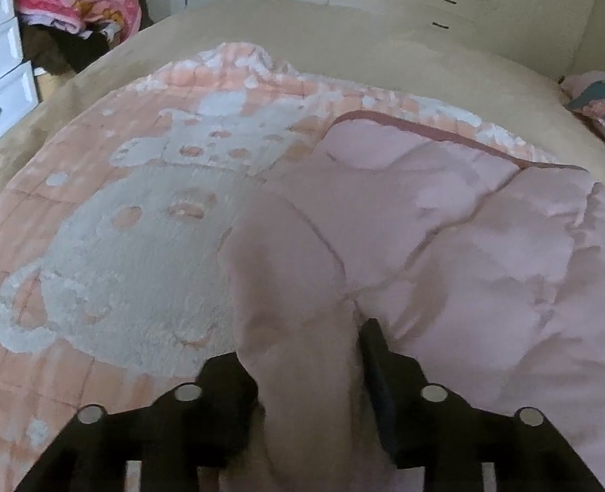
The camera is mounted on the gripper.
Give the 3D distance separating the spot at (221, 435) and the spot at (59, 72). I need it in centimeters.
approx. 137.8 cm
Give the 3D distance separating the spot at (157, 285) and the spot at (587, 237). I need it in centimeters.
approx. 28.9 cm
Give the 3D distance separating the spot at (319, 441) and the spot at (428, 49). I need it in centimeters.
approx. 101.8 cm
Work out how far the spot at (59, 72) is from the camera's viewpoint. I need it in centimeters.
approx. 86.3 cm
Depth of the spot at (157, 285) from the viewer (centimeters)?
approx. 21.0 cm
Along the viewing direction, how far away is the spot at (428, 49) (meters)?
approx. 0.798 m
